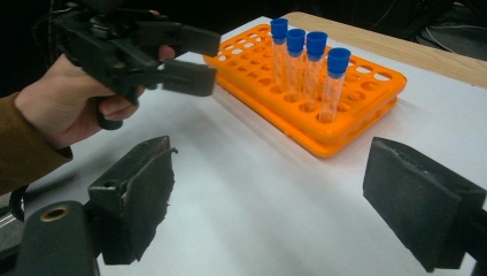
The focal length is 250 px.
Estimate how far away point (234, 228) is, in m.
0.23
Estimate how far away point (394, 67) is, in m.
0.35
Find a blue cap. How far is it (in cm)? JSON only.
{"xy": [294, 37], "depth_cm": 20.6}
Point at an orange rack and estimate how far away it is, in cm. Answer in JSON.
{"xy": [375, 83], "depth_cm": 26.0}
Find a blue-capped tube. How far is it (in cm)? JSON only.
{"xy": [339, 54], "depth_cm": 18.5}
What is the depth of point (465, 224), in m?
0.06
